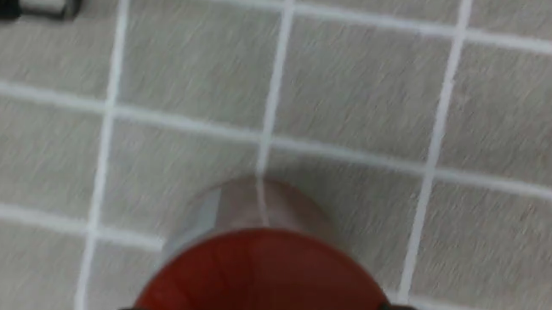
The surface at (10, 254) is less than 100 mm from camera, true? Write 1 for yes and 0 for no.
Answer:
0
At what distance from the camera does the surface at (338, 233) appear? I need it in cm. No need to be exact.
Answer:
23 cm
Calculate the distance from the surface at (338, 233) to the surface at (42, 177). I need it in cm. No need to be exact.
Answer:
10 cm
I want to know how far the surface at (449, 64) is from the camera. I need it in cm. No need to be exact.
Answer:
22 cm
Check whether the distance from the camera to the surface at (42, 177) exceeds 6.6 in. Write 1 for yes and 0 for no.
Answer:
1
